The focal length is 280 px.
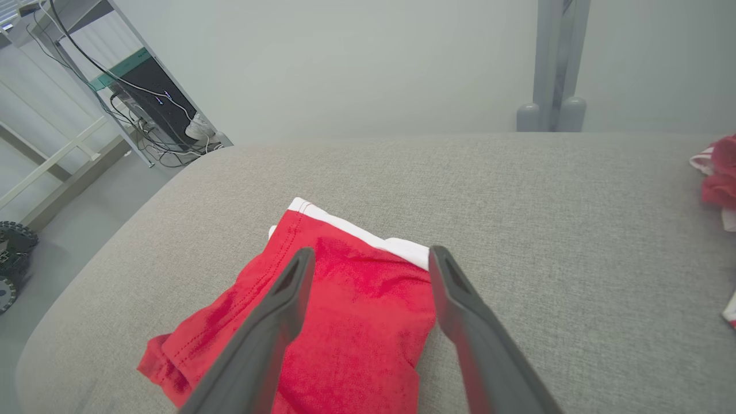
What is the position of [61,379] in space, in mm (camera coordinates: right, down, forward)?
(-362, 179, 313)

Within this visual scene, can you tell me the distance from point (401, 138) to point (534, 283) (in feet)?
0.86

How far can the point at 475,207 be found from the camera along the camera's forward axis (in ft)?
0.81

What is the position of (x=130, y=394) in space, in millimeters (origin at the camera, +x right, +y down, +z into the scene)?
(-226, 158, 259)

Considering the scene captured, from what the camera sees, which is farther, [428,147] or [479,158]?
[428,147]

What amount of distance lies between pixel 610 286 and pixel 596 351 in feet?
0.14

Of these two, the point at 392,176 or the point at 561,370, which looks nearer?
the point at 561,370

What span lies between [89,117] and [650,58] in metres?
2.58

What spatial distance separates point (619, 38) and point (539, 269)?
0.46 m

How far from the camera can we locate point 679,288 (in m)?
0.16

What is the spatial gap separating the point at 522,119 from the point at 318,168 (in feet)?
1.35

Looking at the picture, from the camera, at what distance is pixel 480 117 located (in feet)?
1.88

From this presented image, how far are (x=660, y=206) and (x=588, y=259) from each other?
7.3 centimetres

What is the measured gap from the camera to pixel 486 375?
0.06 m

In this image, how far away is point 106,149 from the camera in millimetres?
1739

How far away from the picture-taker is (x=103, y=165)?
1.70 metres

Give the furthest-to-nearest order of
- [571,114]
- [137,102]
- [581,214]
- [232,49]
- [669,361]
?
[137,102]
[232,49]
[571,114]
[581,214]
[669,361]

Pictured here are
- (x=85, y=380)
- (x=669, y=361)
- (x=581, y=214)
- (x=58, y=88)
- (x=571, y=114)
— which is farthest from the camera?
(x=58, y=88)

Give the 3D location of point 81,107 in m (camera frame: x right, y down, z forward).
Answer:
(-1.771, -0.755, 1.667)

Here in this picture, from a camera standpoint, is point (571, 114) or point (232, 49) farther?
point (232, 49)

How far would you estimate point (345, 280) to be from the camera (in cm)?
19.3

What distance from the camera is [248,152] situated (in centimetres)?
49.3

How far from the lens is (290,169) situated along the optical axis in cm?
40.5
